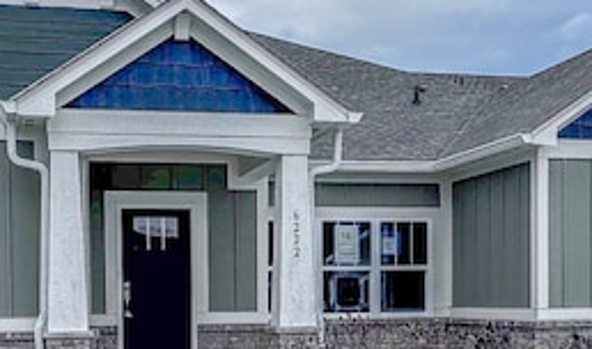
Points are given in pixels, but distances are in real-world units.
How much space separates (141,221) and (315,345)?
9.62 ft

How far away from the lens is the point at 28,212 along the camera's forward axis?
1014 centimetres

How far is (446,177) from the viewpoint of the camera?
1424 centimetres

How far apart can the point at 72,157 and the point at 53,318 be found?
5.71 ft

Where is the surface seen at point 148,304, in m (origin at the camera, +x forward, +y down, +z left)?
(11.22, 1.69, 1.93)

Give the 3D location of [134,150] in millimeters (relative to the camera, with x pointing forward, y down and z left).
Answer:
(9677, -268, 1816)

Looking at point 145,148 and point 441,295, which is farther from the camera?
point 441,295

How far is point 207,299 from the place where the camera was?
11.4m

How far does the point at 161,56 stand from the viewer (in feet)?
31.2

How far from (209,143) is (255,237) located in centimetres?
239

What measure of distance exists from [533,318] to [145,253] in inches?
202

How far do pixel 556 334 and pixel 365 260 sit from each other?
3301 millimetres

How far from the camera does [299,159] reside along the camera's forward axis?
32.3 ft

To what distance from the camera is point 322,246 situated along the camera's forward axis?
45.2 ft

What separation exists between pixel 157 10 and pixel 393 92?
825 centimetres

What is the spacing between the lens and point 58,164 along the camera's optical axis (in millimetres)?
9234

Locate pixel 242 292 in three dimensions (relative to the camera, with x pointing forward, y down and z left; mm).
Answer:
(11514, 1565, 725)

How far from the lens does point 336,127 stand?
33.6ft

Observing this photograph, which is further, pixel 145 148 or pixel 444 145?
pixel 444 145

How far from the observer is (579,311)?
38.8ft
